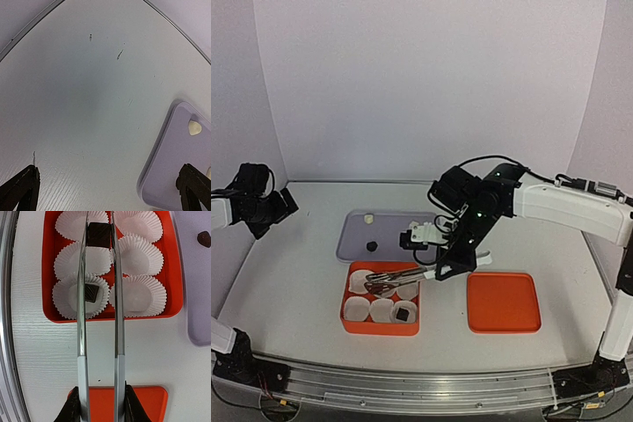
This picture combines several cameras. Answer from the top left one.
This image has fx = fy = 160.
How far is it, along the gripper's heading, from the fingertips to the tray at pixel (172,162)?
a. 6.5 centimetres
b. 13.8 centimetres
b
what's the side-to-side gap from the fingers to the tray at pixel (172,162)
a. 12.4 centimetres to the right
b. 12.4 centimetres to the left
a
